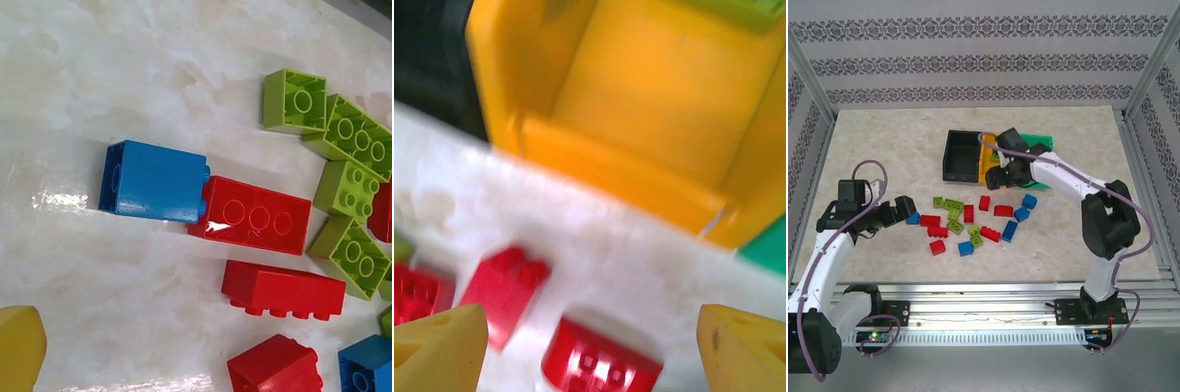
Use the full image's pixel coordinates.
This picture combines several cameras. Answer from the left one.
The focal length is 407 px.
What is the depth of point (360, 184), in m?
0.259
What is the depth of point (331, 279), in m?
0.239
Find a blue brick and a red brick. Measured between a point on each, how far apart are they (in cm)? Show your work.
Blue brick: pixel (154, 181), depth ~ 17.4 cm
Red brick: pixel (251, 215), depth ~ 21.2 cm
Difference in the image plane ~ 4.6 cm
Depth difference = 21.2 - 17.4 = 3.8 cm
Total distance = sqrt(difference in the image plane**2 + depth difference**2) = sqrt(4.6**2 + 3.8**2) = 6.0 cm
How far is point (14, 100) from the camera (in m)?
0.176
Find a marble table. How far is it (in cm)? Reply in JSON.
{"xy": [74, 56], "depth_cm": 18.8}
